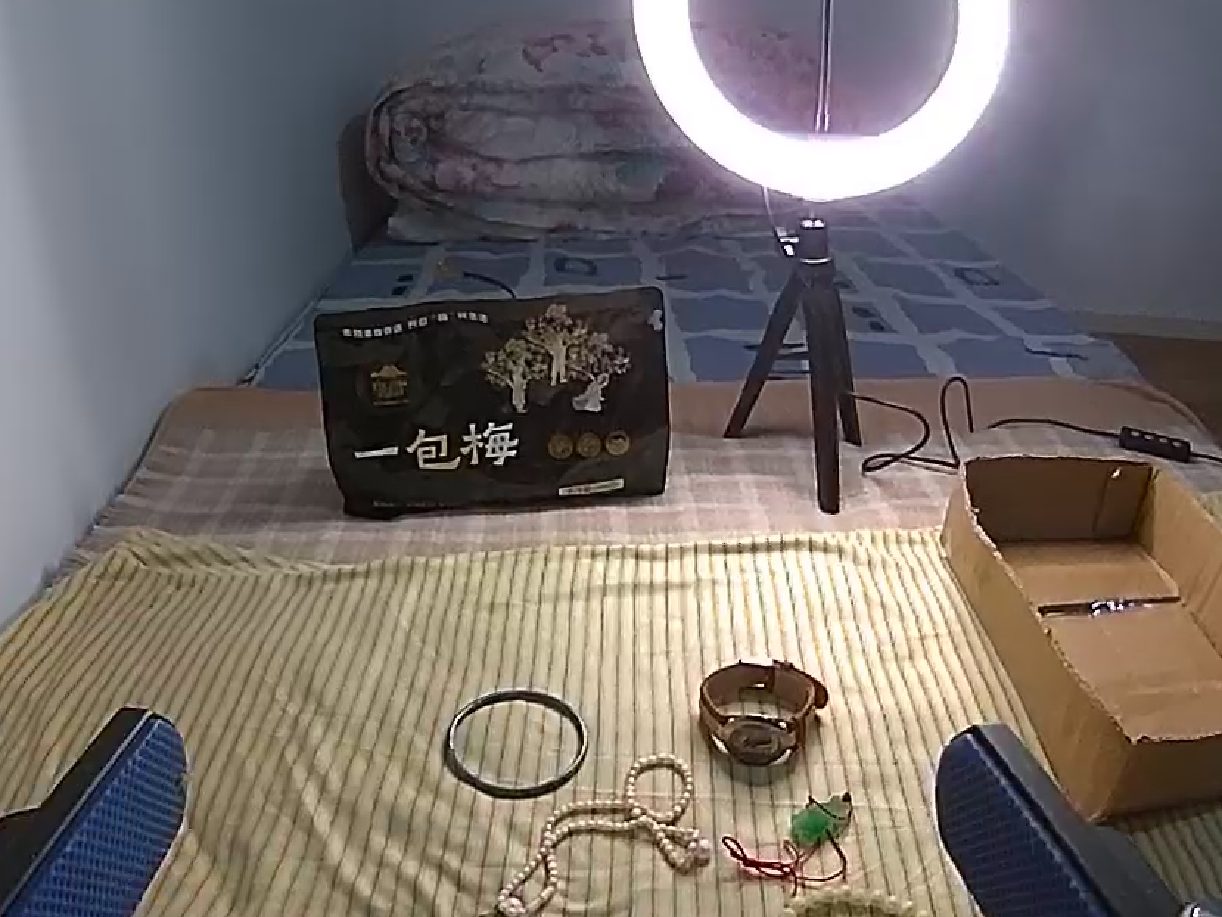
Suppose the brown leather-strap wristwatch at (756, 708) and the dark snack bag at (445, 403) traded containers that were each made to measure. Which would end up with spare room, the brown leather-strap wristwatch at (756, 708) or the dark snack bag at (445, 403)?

the brown leather-strap wristwatch

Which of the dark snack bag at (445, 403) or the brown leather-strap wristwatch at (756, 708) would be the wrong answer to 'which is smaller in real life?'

the dark snack bag

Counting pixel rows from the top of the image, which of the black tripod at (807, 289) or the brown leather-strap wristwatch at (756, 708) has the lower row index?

the black tripod

